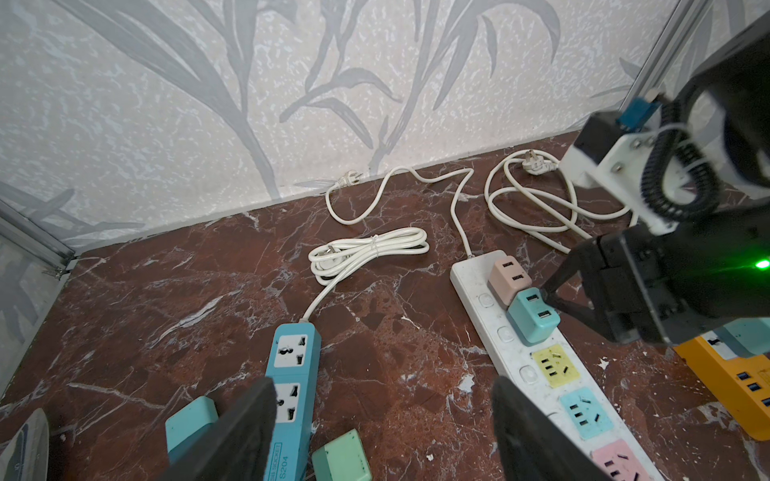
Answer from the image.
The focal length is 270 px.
In the picture, does the path from the loose mint-green plug at <341, 456> to the blue power strip at <292, 375> go down or up?
Up
What's the sideways direction that gets the gripper in line with the blue power strip at <292, 375>?
Left
Which side should the loose mint-green plug at <341, 456> be moved toward, right or left in this photo, to come in line with the gripper?
Right
